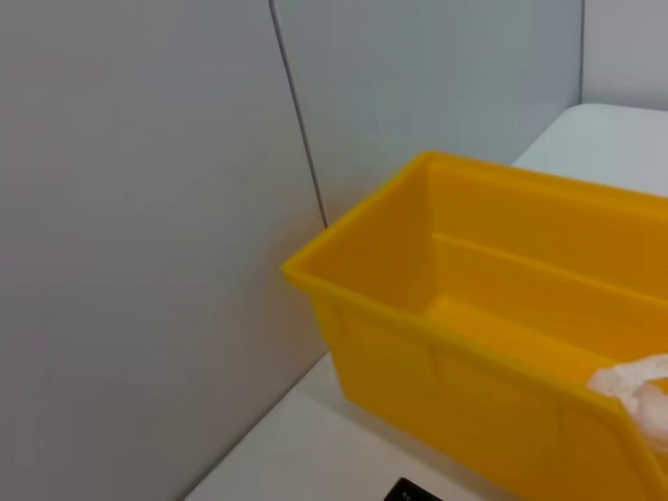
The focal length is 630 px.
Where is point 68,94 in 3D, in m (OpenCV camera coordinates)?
(-0.107, -0.066, 0.266)

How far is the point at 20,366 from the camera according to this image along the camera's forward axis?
28.2 cm

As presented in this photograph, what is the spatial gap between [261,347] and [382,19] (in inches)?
8.84

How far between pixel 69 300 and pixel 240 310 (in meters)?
0.11

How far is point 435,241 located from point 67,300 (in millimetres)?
248

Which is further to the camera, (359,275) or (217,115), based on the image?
(359,275)

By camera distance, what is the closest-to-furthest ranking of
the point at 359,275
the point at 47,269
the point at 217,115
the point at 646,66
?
1. the point at 47,269
2. the point at 217,115
3. the point at 359,275
4. the point at 646,66

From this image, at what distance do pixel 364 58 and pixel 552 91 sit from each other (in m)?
0.31

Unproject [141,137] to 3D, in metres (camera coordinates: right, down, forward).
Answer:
(-0.086, -0.054, 0.297)

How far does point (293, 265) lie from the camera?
0.35 m

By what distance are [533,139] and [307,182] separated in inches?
13.04

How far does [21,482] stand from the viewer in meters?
0.30

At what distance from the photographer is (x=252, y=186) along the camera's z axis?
14.14 inches

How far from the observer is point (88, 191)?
0.28 metres

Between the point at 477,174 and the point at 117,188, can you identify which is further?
the point at 477,174

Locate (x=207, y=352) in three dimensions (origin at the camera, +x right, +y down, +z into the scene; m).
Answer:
(-0.069, 0.057, 0.367)

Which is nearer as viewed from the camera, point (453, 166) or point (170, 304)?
point (170, 304)

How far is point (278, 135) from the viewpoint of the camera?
1.196ft

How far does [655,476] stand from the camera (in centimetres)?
24.8

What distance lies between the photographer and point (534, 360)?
1.348 ft

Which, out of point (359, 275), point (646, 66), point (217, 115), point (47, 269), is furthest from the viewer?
point (646, 66)

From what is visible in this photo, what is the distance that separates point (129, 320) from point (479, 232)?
0.23 m

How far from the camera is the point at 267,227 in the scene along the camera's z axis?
0.38 meters
